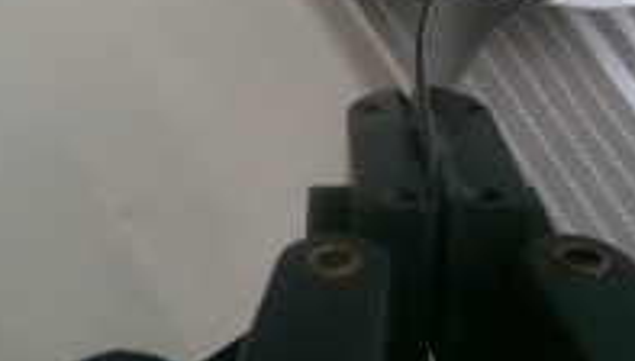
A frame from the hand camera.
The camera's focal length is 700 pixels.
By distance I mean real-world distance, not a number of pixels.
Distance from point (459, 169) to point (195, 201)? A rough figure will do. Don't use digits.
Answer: eleven centimetres
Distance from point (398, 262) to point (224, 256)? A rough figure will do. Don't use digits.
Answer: eleven centimetres
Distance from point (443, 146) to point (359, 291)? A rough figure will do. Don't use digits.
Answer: three centimetres
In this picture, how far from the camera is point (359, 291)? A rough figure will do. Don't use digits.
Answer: seven centimetres
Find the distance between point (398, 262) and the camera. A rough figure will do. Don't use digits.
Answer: eight centimetres
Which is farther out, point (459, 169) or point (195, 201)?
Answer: point (195, 201)
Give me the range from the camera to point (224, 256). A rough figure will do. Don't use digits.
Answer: nineteen centimetres
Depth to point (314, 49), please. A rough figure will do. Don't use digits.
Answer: twenty-two centimetres
